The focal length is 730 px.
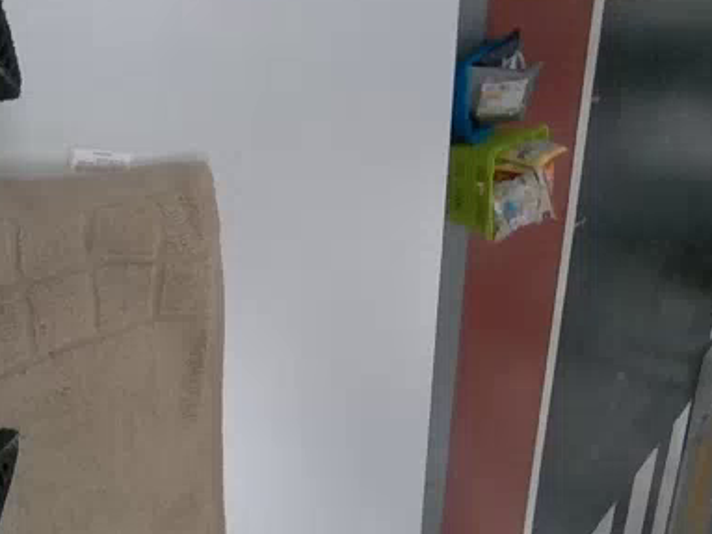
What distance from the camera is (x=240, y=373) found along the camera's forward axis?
1.198 feet

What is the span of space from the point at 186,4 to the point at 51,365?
15.4 cm

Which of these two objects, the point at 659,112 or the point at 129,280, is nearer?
the point at 129,280

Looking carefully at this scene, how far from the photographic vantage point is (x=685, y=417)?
615.7cm

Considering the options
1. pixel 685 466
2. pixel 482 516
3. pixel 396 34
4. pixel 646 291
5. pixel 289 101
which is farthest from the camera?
pixel 685 466

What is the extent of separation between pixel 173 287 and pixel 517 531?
3384 mm

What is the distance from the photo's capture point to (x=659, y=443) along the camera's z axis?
5558mm

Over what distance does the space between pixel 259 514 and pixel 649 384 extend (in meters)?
4.916

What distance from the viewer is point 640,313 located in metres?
4.321

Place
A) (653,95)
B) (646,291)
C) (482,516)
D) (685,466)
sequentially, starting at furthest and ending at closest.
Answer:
(685,466)
(646,291)
(653,95)
(482,516)

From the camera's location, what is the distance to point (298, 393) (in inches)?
16.07

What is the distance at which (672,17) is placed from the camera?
360.0cm

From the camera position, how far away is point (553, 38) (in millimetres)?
2542

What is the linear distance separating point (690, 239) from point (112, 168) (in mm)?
5162

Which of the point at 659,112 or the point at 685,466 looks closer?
the point at 659,112

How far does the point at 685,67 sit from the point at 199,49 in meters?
4.198

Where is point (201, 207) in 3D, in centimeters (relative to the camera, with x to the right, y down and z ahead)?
(-6.7, -2.6, 31.4)

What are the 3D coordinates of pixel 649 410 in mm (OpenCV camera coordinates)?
(1959, 962, 5048)

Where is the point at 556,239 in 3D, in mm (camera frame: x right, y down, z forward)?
(792, -111, 2973)

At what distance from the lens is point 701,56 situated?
13.782 feet

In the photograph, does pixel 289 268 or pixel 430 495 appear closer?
pixel 289 268

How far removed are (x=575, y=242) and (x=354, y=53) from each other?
2932mm

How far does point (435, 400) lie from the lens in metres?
2.408
